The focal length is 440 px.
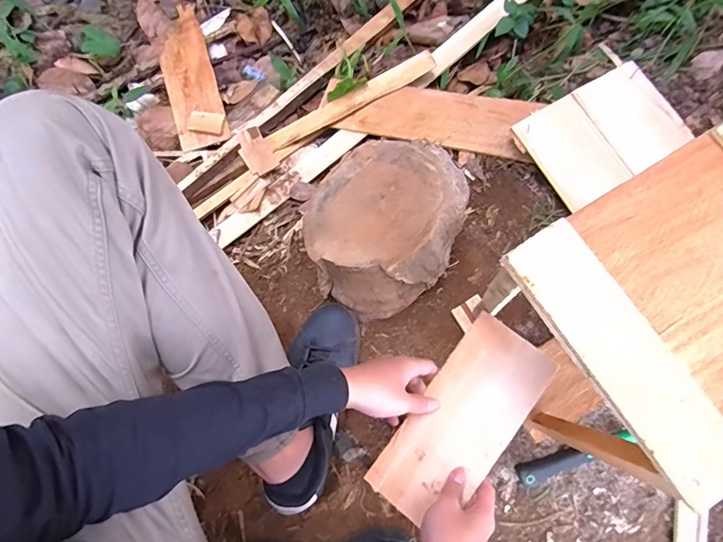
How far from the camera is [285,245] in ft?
2.636

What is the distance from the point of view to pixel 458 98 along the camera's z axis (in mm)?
801

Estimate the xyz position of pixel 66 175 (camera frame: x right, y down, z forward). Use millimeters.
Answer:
(-225, -73, 333)

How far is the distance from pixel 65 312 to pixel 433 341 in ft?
1.487

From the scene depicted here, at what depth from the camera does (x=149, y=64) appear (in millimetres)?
960

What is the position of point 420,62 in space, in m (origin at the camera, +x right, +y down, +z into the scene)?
(0.112, -0.396, 0.830)

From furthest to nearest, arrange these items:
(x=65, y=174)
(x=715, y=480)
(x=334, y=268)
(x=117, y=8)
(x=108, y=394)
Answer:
(x=117, y=8)
(x=334, y=268)
(x=108, y=394)
(x=65, y=174)
(x=715, y=480)

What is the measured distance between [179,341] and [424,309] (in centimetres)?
35.6

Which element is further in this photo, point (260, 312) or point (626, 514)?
point (626, 514)

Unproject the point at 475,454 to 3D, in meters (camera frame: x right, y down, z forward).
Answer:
(0.131, 0.211, 0.500)

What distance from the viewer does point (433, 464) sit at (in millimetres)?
508

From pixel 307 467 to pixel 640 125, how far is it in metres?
0.696

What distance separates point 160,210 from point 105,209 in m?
0.051

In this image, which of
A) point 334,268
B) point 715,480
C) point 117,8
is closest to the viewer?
point 715,480

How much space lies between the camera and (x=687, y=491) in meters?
0.295

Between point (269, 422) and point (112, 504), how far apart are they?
128mm

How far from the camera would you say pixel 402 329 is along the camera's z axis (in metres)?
0.648

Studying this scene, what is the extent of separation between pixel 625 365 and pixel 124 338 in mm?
403

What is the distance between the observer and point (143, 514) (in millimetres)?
380

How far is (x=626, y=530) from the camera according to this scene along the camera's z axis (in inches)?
24.68

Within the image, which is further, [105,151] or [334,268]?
[334,268]

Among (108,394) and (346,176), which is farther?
(346,176)

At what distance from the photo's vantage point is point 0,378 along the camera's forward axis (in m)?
0.357
